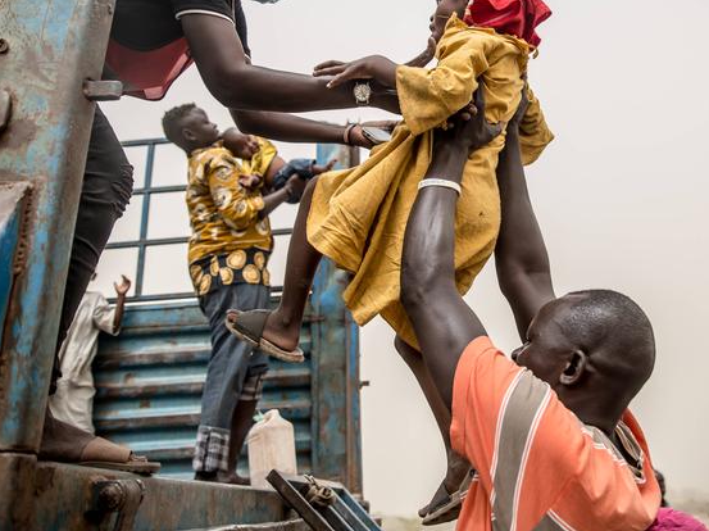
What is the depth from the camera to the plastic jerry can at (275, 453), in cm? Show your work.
Edge pixels: (262, 413), (269, 489)
True size across the view ≈ 36.0 cm
Apparent size = sqrt((269 - 262)^2 + (489 - 413)^2) = 76 px
Focal length ≈ 790 px
Distance from the camera = focal length * true size / apparent size = 790 * 36.0 / 76 = 374.2 cm
